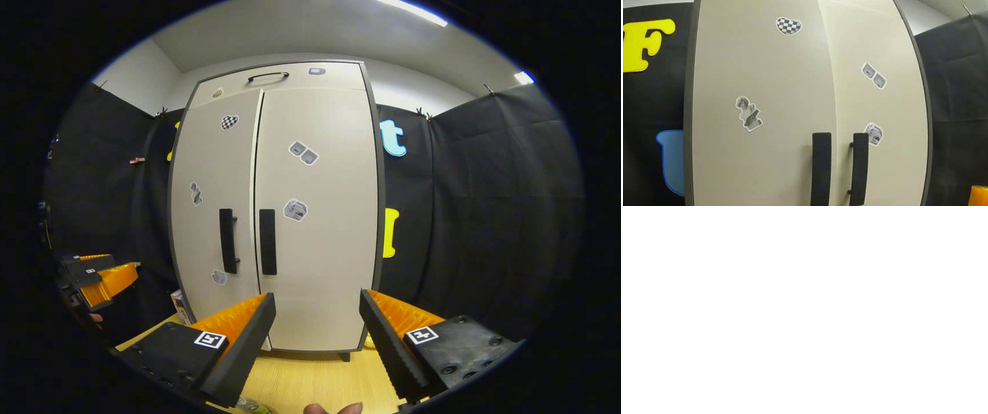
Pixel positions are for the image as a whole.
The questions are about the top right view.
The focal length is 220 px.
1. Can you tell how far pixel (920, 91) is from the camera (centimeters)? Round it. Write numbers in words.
Forty-seven centimetres
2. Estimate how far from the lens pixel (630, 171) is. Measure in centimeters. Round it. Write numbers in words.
Fifty-nine centimetres
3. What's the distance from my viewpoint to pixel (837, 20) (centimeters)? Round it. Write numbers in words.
Forty-five centimetres
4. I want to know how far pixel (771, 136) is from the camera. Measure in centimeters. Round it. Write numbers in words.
Thirty-four centimetres
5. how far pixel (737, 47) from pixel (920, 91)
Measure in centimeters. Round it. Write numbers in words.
Forty-two centimetres
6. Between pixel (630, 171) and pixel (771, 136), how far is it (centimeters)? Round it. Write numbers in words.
Seventy-one centimetres
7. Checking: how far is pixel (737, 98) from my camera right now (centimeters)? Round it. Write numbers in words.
Thirty-five centimetres
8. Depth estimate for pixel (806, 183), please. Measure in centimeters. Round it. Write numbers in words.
Thirty-three centimetres
